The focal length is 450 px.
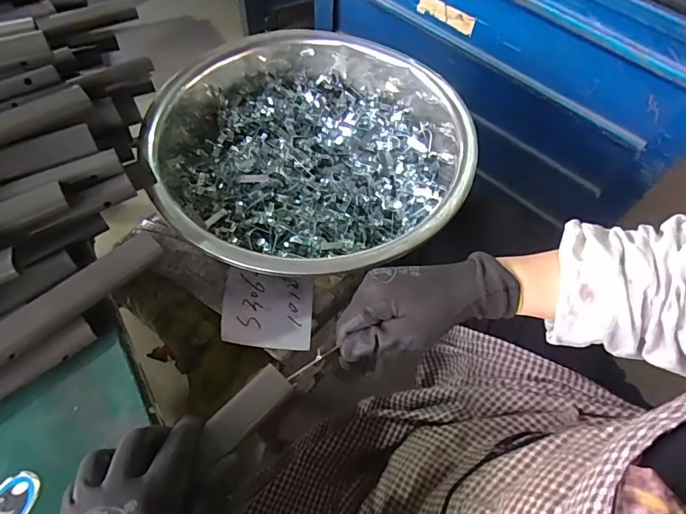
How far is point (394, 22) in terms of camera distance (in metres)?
0.94

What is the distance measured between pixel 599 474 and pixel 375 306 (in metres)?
0.18

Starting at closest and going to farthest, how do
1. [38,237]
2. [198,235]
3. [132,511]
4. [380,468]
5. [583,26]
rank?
[132,511] → [38,237] → [198,235] → [380,468] → [583,26]

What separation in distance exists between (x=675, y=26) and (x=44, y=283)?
0.83 metres

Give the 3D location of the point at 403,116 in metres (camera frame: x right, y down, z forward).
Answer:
(0.084, -0.195, 0.622)

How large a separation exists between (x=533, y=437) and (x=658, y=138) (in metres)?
0.59

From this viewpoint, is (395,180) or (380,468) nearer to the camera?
(380,468)

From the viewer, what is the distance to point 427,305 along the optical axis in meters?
0.35

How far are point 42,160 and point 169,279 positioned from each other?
0.18m

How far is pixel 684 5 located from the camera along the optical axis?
45.04 inches

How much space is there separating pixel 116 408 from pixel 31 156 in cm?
23.7

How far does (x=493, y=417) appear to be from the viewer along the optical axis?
44.8 centimetres

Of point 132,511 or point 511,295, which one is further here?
point 511,295

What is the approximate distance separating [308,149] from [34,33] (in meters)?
0.30

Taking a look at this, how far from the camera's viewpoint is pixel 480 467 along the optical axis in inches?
14.85

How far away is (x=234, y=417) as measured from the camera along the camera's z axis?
0.32 meters

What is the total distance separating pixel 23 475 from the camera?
0.31m

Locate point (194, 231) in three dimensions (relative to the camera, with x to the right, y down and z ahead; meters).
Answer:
(-0.149, -0.025, 0.452)

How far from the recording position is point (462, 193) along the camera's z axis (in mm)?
460

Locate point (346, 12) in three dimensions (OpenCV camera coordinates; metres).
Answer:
(0.007, -0.546, 1.001)

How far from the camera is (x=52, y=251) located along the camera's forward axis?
37.8 cm

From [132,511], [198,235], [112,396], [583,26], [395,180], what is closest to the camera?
[132,511]

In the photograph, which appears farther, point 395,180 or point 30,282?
point 395,180
